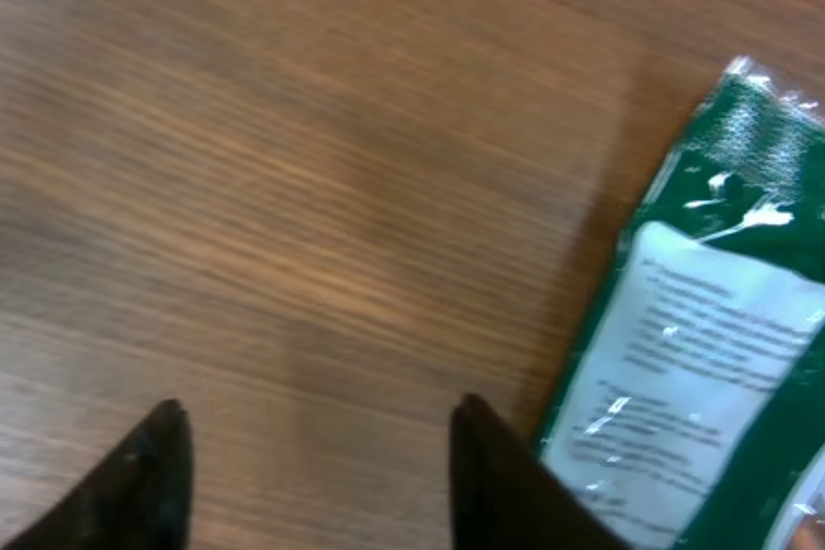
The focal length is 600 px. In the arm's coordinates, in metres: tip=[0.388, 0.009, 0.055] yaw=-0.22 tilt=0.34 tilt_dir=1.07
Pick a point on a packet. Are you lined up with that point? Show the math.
Packet: pixel (723, 442)
Going straight down, the gripper lands at: (296, 312)
Offset right in the picture ≈ 0.120 m
Offset up in the picture ≈ -0.037 m
Picture right, in the arm's axes = (cos(yaw), sin(yaw)) = (cos(-0.22), sin(-0.22)) = (0.976, -0.218)
Picture up, in the arm's axes = (-sin(yaw), cos(yaw)) = (0.218, 0.976)
Move = offset right × picture right + offset up × picture up = 0.120 × (0.976, -0.218) + (-0.037) × (0.218, 0.976) = (0.109, -0.062) m
Goal = tip + move = (0.388, 0.009) + (0.109, -0.062) = (0.497, -0.053) m
Distance to move = √(0.109² + (-0.062)²) = 0.125 m
Lined up (within 0.02 m)? 0.125 ≥ 0.02, so no
